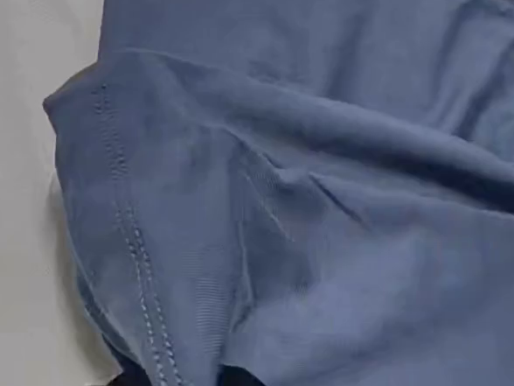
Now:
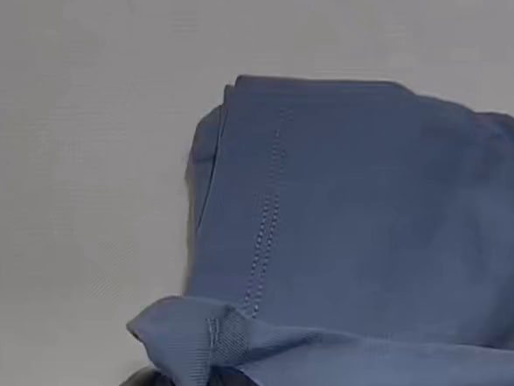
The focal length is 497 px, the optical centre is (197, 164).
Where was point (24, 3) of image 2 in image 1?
out of view
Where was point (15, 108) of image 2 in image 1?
out of view
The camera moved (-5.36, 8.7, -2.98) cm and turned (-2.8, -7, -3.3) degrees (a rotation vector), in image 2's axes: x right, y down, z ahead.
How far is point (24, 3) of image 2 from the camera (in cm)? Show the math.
Same point in image 1: out of view, so can't triangulate
Estimated depth ≈ 21.2 cm
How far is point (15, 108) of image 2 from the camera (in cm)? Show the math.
Same point in image 1: out of view, so can't triangulate
Estimated depth ≈ 18.4 cm
